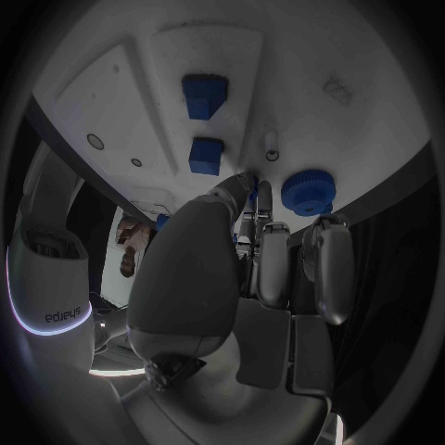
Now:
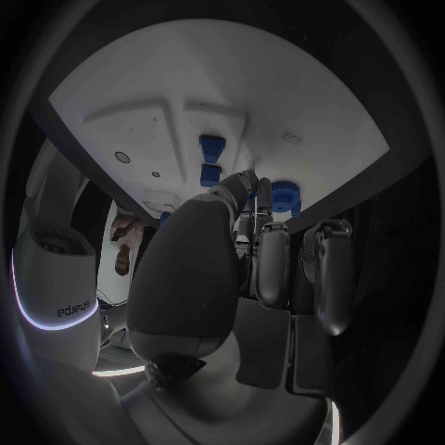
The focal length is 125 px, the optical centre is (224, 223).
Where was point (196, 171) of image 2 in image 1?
[184, 150]
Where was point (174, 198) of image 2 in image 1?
[167, 197]
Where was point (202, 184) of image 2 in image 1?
[192, 168]
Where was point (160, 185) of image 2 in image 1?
[147, 179]
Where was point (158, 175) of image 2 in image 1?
[140, 164]
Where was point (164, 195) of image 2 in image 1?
[155, 192]
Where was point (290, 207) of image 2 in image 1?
[322, 208]
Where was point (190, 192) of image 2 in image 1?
[185, 187]
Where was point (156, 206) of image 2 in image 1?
[147, 206]
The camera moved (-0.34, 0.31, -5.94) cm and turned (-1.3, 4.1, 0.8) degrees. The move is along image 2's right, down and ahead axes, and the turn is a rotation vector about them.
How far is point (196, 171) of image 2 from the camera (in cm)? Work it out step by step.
In image 1: (184, 150)
Lens distortion: too large to triangulate
Depth by eye: about 15.2 cm
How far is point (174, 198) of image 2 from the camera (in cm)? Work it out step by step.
In image 1: (167, 197)
Lens distortion: too large to triangulate
Depth by eye: about 23.0 cm
